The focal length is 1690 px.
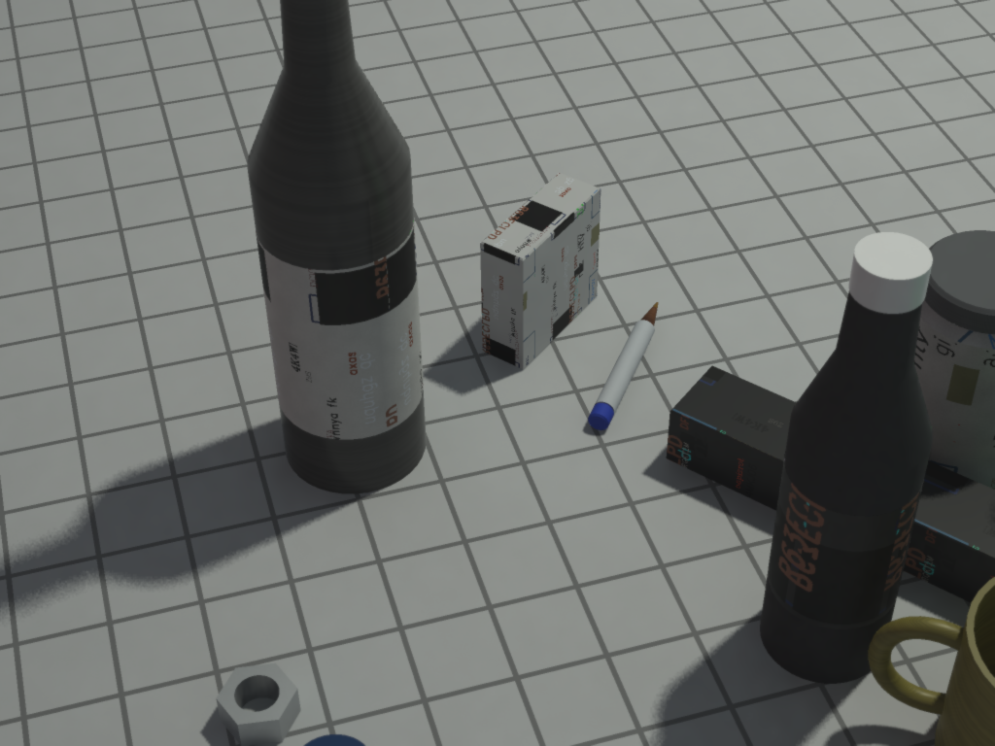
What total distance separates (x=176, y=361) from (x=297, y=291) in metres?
0.191

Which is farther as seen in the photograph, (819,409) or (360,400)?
(360,400)

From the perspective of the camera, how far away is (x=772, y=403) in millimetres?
877

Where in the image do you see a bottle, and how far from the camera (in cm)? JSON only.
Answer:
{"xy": [852, 474], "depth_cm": 69.6}

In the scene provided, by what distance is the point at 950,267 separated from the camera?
0.811 m

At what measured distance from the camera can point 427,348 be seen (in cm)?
96.7

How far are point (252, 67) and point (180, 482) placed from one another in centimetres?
40.7

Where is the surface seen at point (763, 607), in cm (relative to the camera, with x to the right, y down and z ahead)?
(12.6, 11.1, 80.1)

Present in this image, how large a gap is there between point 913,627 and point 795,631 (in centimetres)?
6.6

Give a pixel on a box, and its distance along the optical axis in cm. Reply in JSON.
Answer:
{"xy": [539, 269], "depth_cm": 92.0}

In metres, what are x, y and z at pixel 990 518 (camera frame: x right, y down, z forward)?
(0.239, 0.070, 0.816)

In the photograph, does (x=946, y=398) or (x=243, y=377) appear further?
(x=243, y=377)

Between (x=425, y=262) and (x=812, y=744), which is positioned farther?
(x=425, y=262)

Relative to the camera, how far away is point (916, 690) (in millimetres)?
754

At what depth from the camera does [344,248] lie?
2.538 feet

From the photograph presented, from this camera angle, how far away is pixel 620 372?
93.2 cm

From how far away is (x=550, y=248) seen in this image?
0.921 m

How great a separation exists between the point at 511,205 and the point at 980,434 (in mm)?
355

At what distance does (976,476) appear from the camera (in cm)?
85.5
